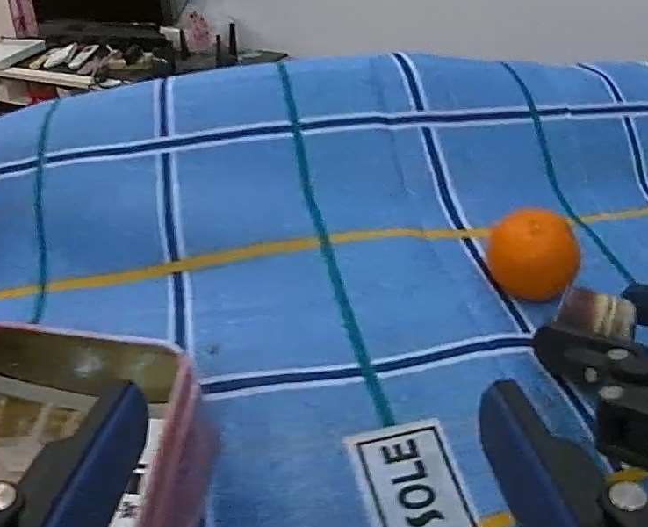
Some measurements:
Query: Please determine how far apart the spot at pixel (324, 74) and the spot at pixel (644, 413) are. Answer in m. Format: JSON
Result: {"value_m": 0.271}
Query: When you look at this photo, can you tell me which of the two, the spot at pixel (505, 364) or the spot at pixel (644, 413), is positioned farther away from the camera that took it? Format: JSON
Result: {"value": "spot at pixel (505, 364)"}
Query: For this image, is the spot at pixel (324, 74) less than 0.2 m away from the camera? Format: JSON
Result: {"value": false}
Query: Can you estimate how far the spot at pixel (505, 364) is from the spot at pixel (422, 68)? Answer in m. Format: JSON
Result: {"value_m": 0.201}
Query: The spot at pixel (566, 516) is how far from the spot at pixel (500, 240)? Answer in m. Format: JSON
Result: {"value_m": 0.187}
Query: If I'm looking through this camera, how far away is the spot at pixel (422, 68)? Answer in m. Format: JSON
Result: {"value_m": 0.327}
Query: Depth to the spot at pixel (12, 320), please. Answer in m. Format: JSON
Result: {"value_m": 0.247}
